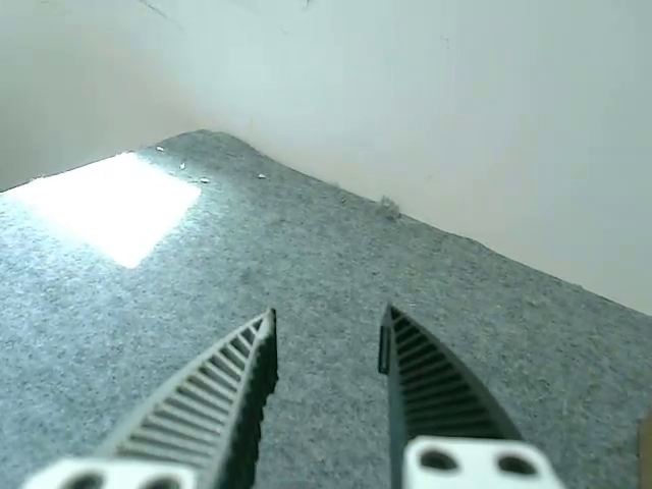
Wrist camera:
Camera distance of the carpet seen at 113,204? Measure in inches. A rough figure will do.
18 inches
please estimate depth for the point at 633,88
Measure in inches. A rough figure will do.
15 inches
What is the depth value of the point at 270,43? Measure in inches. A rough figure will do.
21 inches
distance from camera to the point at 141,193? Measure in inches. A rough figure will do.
19 inches
